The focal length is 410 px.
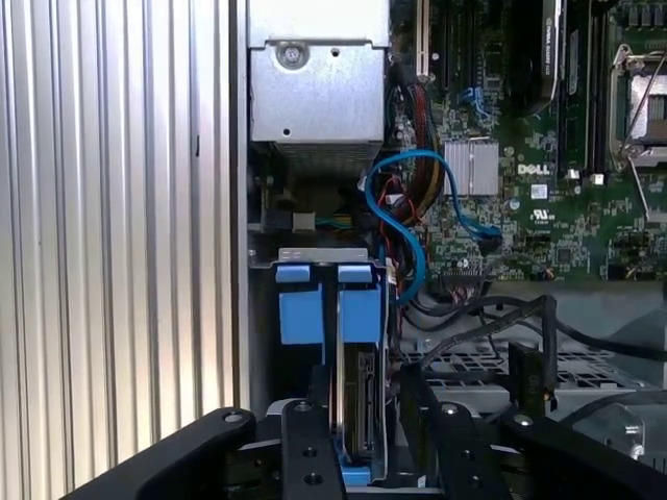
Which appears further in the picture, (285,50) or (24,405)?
(24,405)

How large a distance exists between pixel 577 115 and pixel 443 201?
0.393ft

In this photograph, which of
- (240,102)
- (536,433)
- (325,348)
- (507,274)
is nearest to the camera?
(536,433)

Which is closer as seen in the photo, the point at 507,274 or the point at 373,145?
the point at 373,145

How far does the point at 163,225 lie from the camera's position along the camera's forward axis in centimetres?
35.6

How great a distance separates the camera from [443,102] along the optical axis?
1.095 ft

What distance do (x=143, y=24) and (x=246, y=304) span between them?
296 millimetres

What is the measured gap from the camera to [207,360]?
36.1 cm

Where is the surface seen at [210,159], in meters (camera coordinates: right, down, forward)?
(-0.106, -0.083, 0.355)

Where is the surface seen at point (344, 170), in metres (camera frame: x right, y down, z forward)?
(0.008, -0.057, 0.277)

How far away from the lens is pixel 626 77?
0.33 m

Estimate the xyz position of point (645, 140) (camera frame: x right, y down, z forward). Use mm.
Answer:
(256, -95, 334)

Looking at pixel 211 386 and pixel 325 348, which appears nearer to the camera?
pixel 325 348

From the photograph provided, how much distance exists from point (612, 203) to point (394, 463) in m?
0.28

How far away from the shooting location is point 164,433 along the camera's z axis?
364 millimetres

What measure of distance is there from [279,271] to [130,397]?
0.820ft

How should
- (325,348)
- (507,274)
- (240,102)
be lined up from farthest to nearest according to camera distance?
(507,274) > (325,348) > (240,102)

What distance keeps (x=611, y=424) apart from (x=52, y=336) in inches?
16.56

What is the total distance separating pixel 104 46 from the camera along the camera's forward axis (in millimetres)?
350

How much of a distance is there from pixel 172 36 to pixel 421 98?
23.0 centimetres

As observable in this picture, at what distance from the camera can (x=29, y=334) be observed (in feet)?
1.17

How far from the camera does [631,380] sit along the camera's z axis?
0.924 feet

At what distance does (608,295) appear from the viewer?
0.36 m
